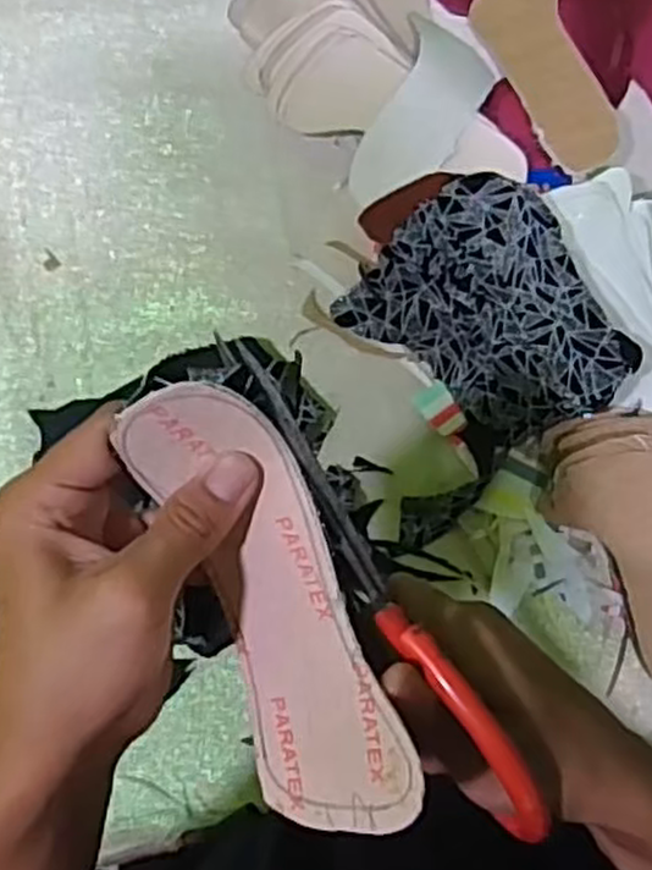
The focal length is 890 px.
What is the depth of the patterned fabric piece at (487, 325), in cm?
58.8
